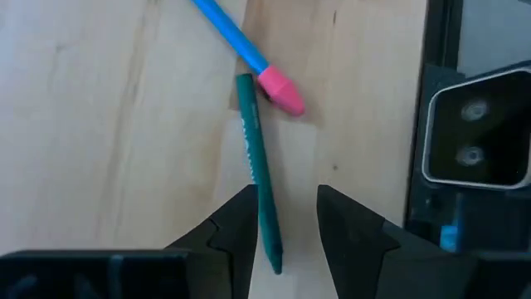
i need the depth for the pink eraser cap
12cm
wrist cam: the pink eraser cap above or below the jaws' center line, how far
up by 4cm
